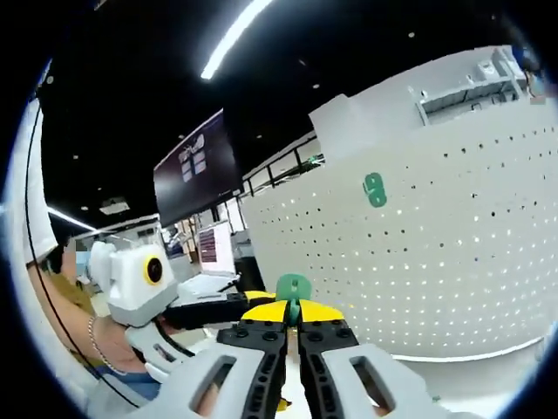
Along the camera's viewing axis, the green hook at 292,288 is 12 cm out.
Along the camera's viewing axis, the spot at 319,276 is 33 cm out.
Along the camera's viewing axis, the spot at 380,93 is 204 cm out.
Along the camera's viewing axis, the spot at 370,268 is 25 cm out.
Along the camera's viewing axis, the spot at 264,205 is 40 cm out.
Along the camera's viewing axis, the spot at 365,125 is 234 cm out.
